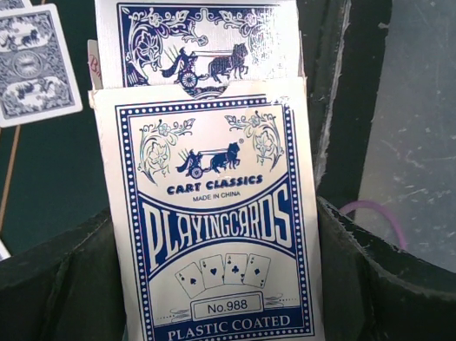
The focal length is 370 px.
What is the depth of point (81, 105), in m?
0.303
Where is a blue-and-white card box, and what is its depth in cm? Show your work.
Location: (210, 191)
Edges: (114, 227), (315, 209)
Size in pixels = sqrt((315 - 114)^2 + (227 - 209)^2) = 202 px
Physical size ≈ 6.2 cm
Distance = focal length * physical size / size in pixels = 370 * 6.2 / 202 = 11.4 cm
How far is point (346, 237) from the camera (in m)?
0.102
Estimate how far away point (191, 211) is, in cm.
11.3
